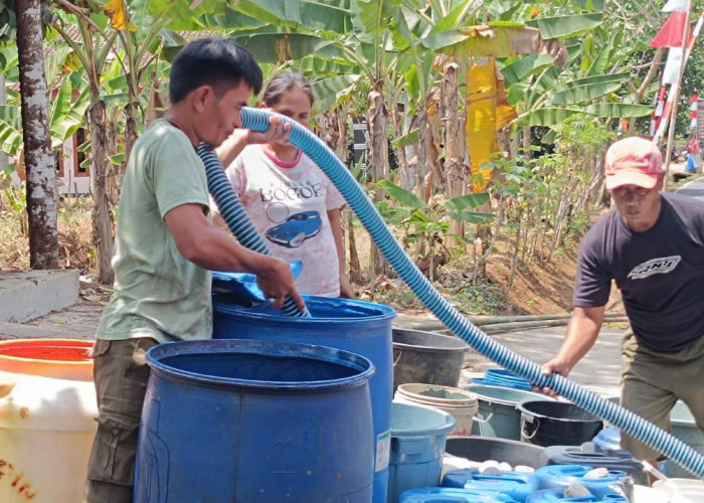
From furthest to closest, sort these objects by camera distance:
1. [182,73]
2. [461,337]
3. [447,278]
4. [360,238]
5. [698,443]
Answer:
1. [360,238]
2. [447,278]
3. [698,443]
4. [461,337]
5. [182,73]

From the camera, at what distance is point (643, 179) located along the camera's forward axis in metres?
4.11

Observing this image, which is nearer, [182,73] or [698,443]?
[182,73]

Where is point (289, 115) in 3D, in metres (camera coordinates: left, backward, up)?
(0.27, -4.23, 0.59)

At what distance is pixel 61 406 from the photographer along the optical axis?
3.04 m

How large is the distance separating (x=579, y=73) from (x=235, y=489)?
15.6 m

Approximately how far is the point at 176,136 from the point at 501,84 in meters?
10.2

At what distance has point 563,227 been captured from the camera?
15320 mm

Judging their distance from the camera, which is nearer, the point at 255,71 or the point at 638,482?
the point at 255,71

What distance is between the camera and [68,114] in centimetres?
1313

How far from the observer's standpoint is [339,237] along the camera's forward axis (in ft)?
15.6

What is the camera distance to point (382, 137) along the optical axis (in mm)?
11438

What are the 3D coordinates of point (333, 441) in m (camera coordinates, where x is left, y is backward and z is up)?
(0.05, -2.46, -0.48)

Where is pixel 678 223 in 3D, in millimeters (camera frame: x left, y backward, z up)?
(-1425, -4273, 121)

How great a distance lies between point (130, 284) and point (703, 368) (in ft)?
9.19

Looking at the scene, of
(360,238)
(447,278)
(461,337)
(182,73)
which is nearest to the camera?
(182,73)

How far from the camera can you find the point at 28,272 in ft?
28.2

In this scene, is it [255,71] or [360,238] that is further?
[360,238]

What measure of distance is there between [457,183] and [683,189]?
21337mm

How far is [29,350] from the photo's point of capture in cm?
358

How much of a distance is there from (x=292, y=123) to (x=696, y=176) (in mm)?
40491

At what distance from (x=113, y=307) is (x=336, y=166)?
1133 mm

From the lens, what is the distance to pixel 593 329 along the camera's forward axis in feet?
14.5
